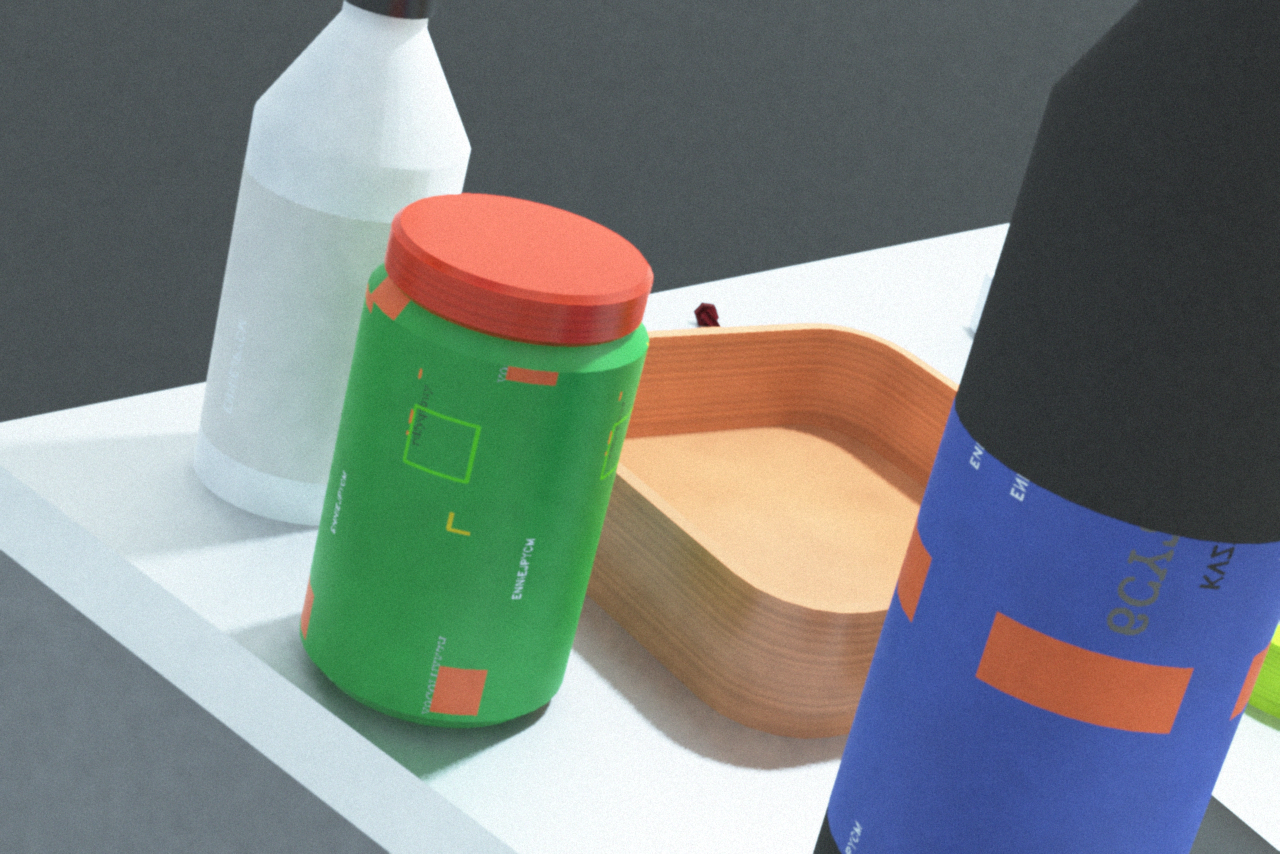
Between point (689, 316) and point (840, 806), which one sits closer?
point (840, 806)

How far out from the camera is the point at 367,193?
0.723m

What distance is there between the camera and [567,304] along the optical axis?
0.626 metres

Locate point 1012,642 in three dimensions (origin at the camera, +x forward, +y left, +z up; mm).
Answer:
(544, -84, -49)

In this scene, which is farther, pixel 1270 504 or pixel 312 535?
pixel 312 535

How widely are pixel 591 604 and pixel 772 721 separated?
0.080 m

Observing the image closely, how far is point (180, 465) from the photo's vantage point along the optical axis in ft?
2.579

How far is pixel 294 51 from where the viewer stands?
3552 mm

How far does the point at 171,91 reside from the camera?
3260mm

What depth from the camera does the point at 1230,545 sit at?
52.8cm

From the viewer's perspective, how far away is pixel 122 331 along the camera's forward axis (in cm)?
252.6

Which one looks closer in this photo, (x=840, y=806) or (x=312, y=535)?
(x=840, y=806)

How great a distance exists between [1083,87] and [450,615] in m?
0.236

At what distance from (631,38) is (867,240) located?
855mm

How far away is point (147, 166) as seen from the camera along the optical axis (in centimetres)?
298.1

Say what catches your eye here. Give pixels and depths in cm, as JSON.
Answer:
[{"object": "jar", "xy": [475, 458], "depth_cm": 63.8}]

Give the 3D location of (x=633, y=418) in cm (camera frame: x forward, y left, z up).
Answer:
(87.7, 0.2, 0.3)

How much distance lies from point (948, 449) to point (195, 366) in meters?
2.002
